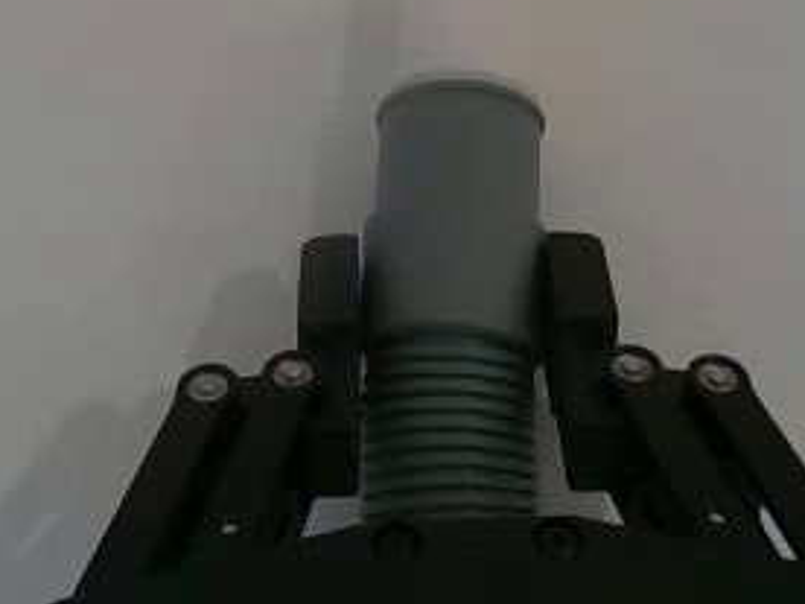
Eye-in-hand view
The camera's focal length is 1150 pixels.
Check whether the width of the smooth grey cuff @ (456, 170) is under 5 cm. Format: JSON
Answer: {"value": true}
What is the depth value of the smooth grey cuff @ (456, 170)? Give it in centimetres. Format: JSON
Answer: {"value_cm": 16.8}
